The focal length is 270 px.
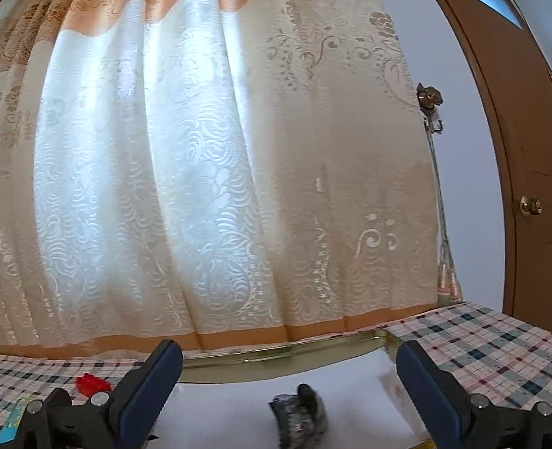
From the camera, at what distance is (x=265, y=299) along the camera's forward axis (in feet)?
1.335

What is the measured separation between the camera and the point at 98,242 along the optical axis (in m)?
0.410

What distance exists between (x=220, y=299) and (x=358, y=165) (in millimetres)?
303

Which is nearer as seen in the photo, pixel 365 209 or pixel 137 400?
pixel 137 400

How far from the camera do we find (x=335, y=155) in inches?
15.92

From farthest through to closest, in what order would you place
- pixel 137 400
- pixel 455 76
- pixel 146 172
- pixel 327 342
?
pixel 455 76, pixel 146 172, pixel 327 342, pixel 137 400

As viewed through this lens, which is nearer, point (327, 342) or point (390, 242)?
point (327, 342)

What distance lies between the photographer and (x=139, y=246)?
0.374 meters

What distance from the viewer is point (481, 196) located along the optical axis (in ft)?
1.735

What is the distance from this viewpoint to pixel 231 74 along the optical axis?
1.328 feet

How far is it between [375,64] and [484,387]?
20.27 inches

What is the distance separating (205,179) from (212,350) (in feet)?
0.901

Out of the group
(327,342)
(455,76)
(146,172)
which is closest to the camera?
(327,342)

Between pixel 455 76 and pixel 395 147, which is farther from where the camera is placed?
pixel 455 76

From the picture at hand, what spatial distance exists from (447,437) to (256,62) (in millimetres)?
517

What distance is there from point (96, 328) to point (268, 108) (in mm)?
497

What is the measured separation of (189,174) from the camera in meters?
0.389

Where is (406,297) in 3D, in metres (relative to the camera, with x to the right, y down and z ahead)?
(0.239, 0.127, 0.437)

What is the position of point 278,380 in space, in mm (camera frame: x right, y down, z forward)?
(1, 186, 283)

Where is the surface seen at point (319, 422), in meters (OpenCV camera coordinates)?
(0.034, 0.160, 0.174)

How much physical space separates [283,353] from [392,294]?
24.3cm

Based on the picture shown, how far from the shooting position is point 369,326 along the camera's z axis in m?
0.421

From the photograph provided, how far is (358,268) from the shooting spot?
1.375 ft
